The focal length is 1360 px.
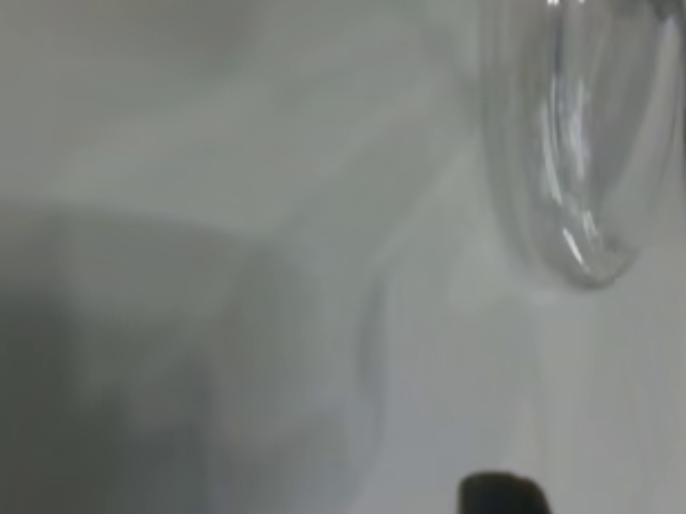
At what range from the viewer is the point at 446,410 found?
188mm

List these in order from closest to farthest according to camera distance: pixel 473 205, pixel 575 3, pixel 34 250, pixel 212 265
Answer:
1. pixel 34 250
2. pixel 212 265
3. pixel 473 205
4. pixel 575 3

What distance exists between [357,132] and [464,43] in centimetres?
3.0

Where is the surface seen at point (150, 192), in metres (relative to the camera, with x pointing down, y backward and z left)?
(-0.006, -0.116, 0.016)

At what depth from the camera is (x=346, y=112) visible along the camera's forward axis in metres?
0.147

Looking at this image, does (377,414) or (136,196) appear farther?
(377,414)

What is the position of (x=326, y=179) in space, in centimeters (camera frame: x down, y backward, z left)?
(-0.8, -14.5, 0.2)

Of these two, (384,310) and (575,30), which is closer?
(384,310)

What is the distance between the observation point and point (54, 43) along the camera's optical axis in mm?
102

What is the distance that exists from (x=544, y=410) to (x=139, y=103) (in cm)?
13.4

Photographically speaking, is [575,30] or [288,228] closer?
[288,228]

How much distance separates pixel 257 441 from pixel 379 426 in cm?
3.1

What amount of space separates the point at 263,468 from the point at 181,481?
0.016 metres

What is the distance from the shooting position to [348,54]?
0.145 meters

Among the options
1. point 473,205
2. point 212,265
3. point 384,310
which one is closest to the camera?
point 212,265

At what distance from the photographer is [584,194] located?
23.1 cm

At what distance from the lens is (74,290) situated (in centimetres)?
10.8

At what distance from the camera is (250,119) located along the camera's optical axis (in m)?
0.129

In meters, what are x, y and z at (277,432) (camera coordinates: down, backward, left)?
(0.019, -0.144, 0.007)

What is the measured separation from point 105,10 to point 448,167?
76 mm

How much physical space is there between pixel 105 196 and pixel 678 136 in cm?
19.8

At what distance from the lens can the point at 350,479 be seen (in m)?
0.163

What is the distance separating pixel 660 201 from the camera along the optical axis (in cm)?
27.9
